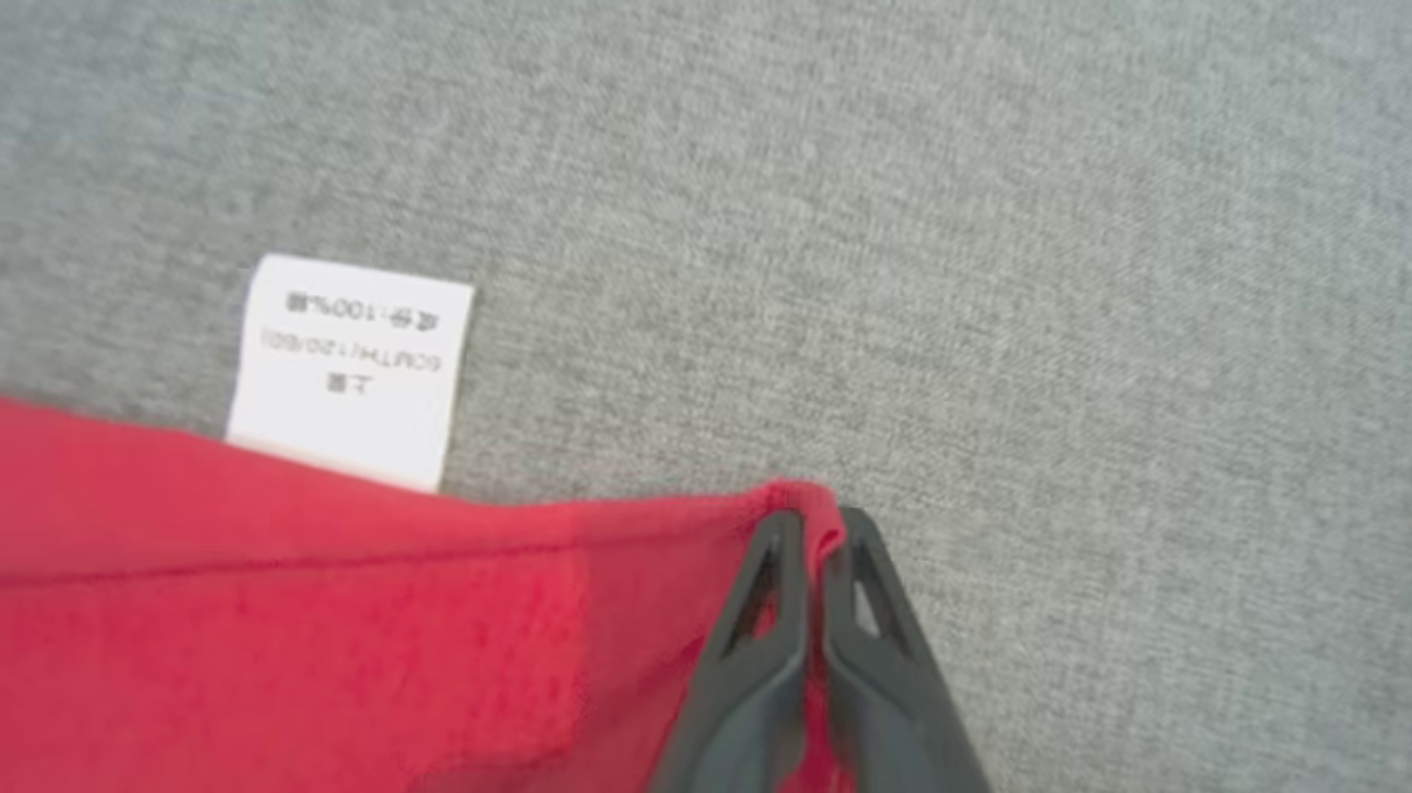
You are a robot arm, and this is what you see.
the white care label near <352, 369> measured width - 3 centimeters
